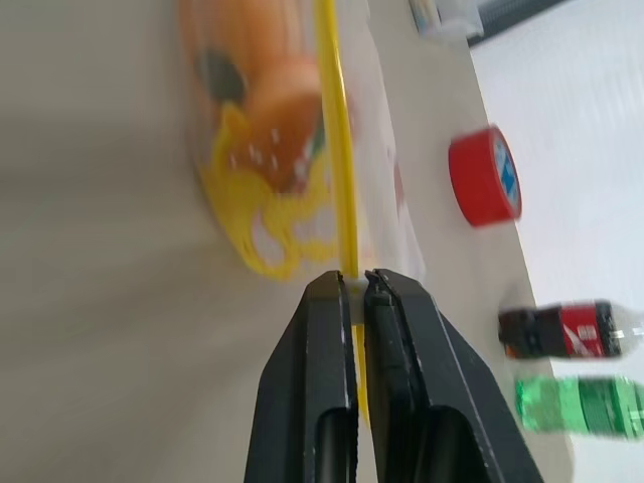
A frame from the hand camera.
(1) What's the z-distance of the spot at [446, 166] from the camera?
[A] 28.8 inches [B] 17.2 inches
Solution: [B] 17.2 inches
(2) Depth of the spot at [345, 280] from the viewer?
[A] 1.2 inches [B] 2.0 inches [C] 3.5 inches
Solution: [C] 3.5 inches
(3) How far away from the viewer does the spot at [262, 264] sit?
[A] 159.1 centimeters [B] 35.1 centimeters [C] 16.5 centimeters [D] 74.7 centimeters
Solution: [C] 16.5 centimeters
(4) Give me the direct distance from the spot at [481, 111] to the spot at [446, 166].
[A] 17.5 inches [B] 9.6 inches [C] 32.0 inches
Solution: [B] 9.6 inches
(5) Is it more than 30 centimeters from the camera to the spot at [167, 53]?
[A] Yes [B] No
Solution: [B] No
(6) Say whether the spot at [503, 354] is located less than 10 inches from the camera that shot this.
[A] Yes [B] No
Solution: [B] No
